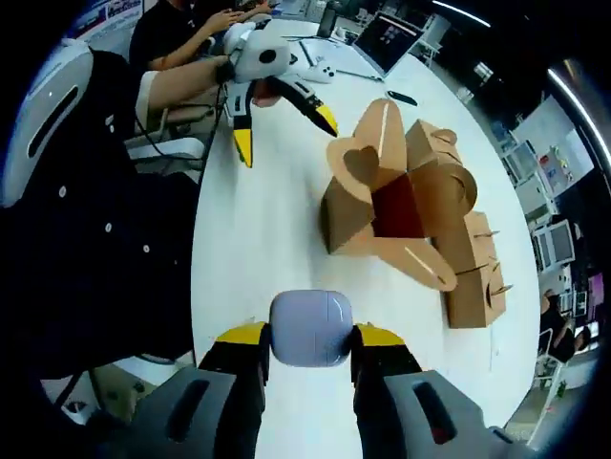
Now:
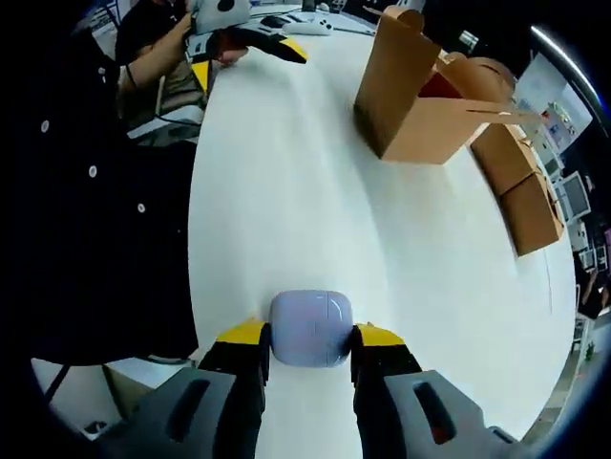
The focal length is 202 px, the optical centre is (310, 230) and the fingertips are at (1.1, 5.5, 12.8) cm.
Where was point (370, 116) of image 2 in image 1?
[330, 217]
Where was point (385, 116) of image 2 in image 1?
[337, 227]
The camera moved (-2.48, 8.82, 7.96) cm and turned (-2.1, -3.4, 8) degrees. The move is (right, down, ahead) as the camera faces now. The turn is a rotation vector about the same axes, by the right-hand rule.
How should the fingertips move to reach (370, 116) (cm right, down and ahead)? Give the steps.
Match in image 1: (330, 217)
Lens distortion: too large to triangulate
Depth by eye: about 18.2 cm
Right of the camera: about 6.4 cm
Down from the camera: about -12.0 cm
From the fingertips = (right, down, depth) - fingertips = (6.4, -12.0, 18.2) - (1.1, 5.5, 12.8) = (5.3, -17.5, 5.4) cm
Would the fingertips close on that exact spot? no
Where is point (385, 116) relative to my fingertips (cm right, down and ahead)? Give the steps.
Match in image 1: (337, 227)
Lens distortion: too large to triangulate
Depth by eye: about 15.7 cm
Right of the camera: about 7.0 cm
Down from the camera: about -10.6 cm
From the fingertips = (right, down, depth) - fingertips = (7.0, -10.6, 15.7) - (1.1, 5.5, 12.8) = (5.9, -16.1, 2.9) cm
Would the fingertips close on that exact spot? no
